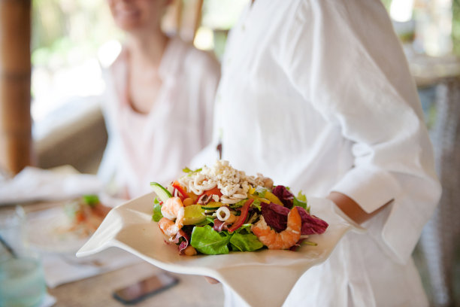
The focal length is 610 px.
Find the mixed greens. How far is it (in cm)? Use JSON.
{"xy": [229, 218], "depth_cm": 77.7}
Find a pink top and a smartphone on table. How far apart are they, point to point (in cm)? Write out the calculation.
Pink top: pixel (163, 123), depth ≈ 163.2 cm
Smartphone on table: pixel (145, 288), depth ≈ 106.1 cm
Offset across the image ≈ 31.6 cm
Depth offset = 163.2 - 106.1 = 57.1 cm
Straight-line distance = sqrt(offset across the image^2 + depth offset^2) = sqrt(31.6^2 + 57.1^2) = 65.3 cm
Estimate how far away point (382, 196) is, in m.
0.936
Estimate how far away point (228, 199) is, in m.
0.785
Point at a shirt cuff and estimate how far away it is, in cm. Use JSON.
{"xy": [368, 187], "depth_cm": 92.9}
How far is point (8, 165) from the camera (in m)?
1.579
